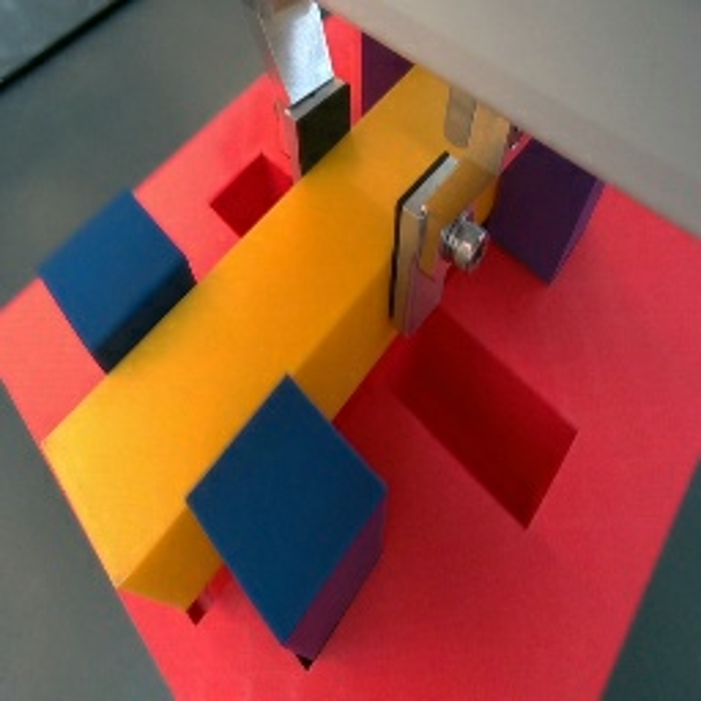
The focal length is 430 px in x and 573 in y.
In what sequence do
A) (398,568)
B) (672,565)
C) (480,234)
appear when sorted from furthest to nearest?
(672,565) → (398,568) → (480,234)

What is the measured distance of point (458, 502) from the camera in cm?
13.8

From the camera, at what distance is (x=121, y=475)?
0.315 ft

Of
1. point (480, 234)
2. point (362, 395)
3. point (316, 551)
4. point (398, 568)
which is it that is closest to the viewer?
point (316, 551)

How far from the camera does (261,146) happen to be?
20.9 cm

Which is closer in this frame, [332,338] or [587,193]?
[332,338]

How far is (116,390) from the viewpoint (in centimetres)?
10.5

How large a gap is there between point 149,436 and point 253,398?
0.025m

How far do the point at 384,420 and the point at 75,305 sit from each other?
0.097 meters

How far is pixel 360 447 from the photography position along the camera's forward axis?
147 millimetres

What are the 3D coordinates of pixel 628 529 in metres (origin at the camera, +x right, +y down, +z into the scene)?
(0.089, 0.042, 0.132)

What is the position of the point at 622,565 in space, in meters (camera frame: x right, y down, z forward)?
(0.085, 0.049, 0.128)

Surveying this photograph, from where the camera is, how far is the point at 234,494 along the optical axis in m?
0.089

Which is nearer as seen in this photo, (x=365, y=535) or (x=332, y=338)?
(x=365, y=535)

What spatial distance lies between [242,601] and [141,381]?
0.198ft

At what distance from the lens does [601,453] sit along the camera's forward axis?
14.2 cm

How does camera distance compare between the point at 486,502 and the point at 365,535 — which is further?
the point at 486,502

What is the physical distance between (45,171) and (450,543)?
0.316 metres

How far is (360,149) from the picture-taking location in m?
0.139

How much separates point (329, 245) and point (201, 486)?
0.199 ft

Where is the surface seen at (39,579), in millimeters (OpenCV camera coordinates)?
(-135, 77, 189)

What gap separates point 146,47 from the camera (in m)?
0.338
